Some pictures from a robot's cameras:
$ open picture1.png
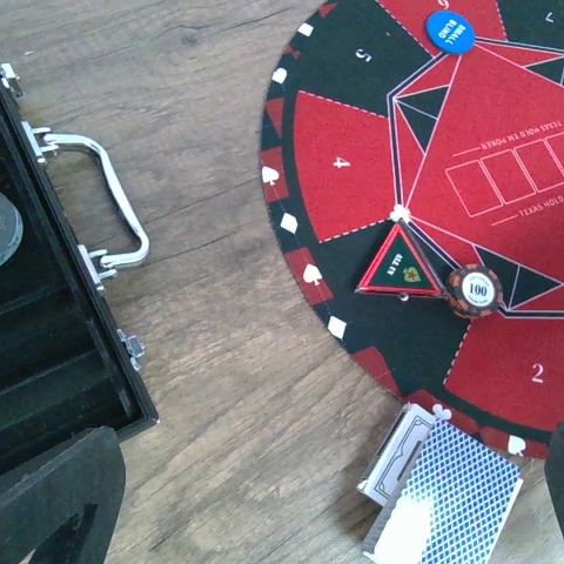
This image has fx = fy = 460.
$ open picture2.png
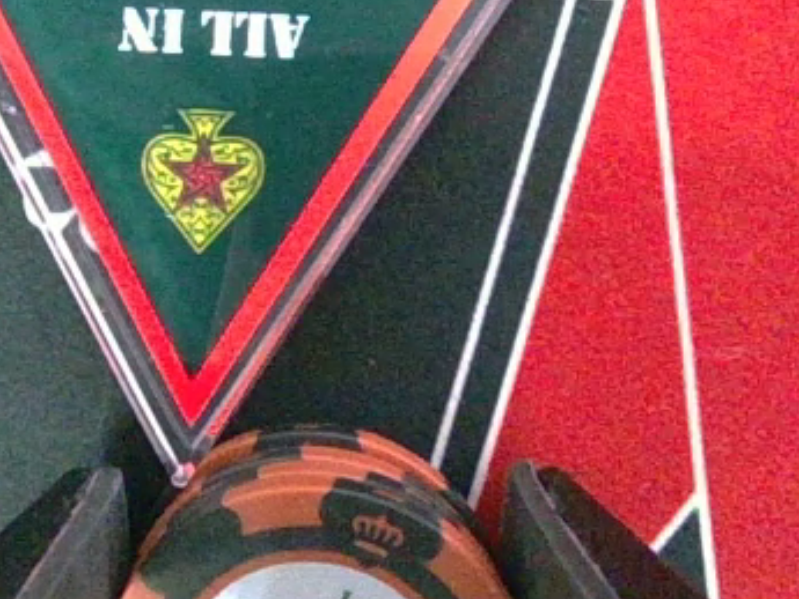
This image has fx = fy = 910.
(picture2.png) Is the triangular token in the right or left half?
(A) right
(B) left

B

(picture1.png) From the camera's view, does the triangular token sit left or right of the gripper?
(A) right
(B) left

A

